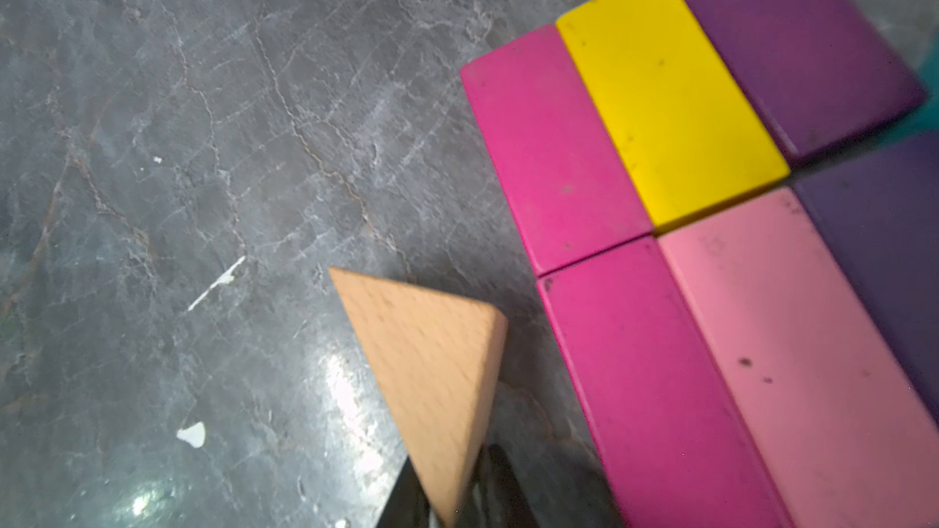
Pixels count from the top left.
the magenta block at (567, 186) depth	10 cm.
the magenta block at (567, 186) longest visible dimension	6 cm.
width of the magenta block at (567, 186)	3 cm.
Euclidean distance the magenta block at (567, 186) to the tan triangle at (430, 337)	5 cm.
